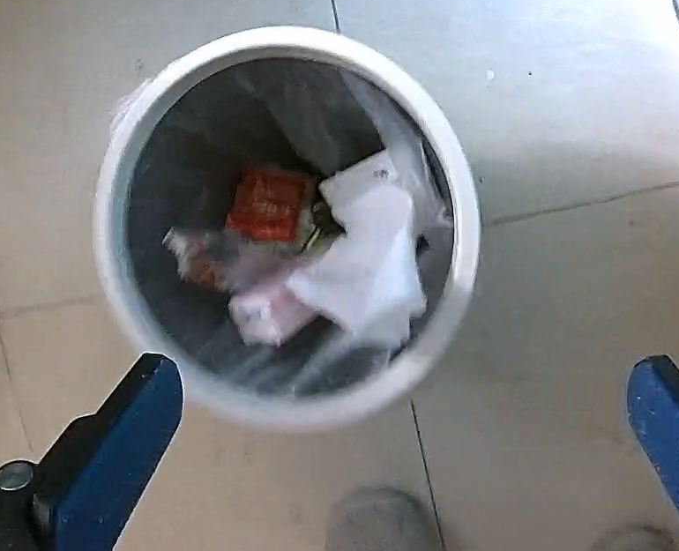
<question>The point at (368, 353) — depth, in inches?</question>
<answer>13.5 inches.</answer>
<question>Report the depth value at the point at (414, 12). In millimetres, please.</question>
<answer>512 millimetres.</answer>
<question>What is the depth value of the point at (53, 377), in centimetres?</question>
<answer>67.1 centimetres.</answer>
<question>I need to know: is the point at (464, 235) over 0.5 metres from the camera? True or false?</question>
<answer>False.</answer>
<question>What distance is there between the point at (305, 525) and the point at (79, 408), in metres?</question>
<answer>0.329 metres.</answer>
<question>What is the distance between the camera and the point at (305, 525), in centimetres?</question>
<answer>61.7 centimetres.</answer>
